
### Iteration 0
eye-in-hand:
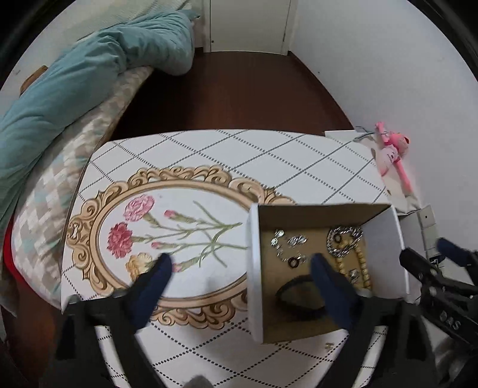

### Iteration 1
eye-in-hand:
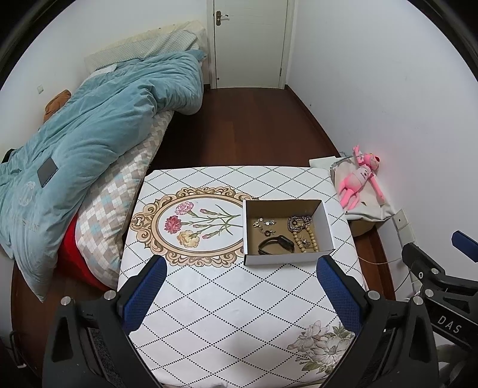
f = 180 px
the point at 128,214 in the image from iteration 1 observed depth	45.6 cm
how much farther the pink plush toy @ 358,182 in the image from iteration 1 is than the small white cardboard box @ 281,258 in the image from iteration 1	44.5 cm
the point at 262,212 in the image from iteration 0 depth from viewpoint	17.0 cm
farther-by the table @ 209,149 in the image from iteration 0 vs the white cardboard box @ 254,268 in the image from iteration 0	13.7 cm
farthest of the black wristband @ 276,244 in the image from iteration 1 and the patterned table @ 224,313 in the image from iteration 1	the black wristband
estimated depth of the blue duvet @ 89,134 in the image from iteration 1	37.6 cm
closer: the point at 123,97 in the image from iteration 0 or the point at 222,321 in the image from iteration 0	the point at 222,321 in the image from iteration 0
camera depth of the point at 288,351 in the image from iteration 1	26.0 cm
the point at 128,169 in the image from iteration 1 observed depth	49.6 cm
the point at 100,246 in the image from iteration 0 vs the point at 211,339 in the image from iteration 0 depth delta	3.2 cm
